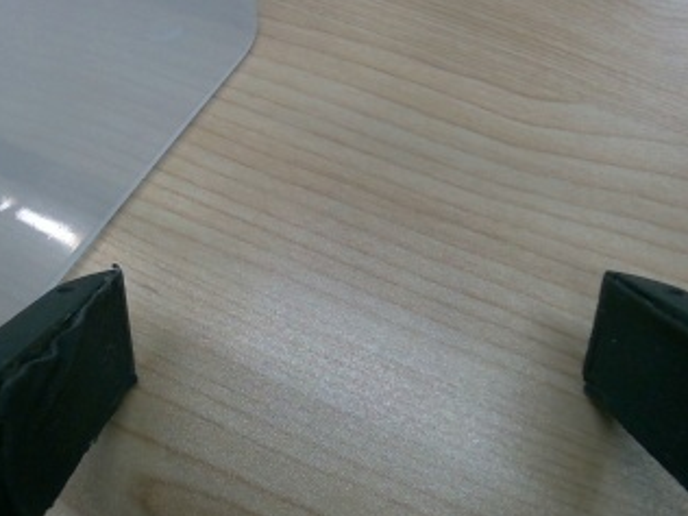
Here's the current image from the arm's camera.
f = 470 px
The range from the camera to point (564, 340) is 10.5 centimetres.
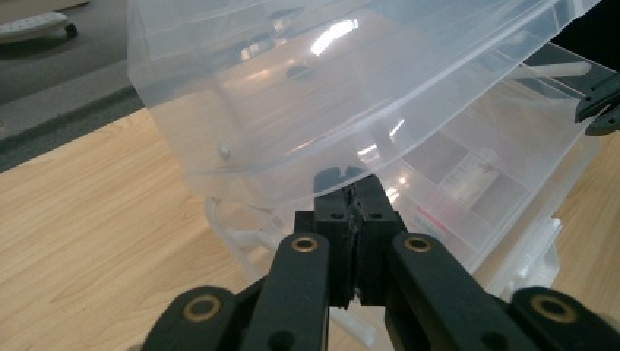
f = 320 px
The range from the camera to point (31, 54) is 143.4 centimetres.
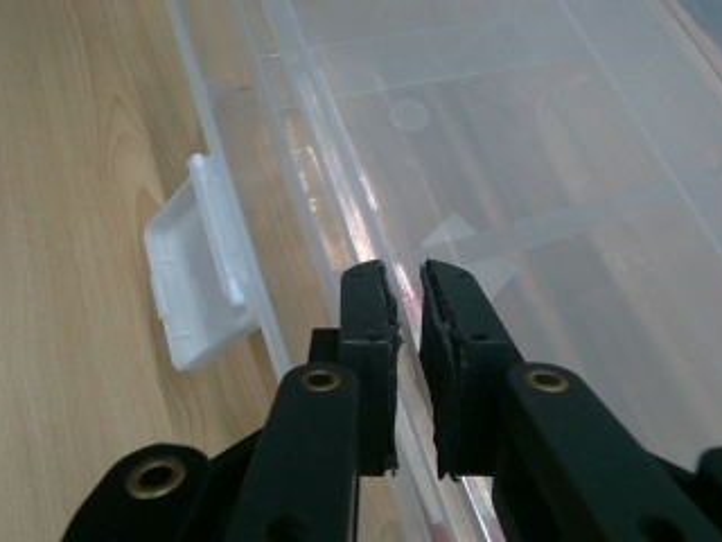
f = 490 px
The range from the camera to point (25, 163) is 27.5 centimetres.
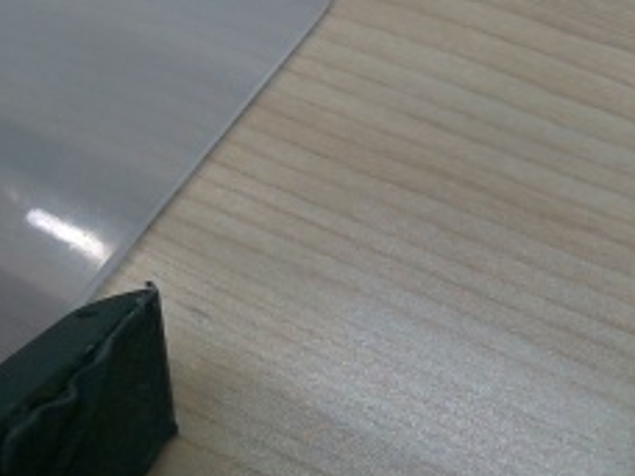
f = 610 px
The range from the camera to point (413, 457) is 9.3 centimetres.
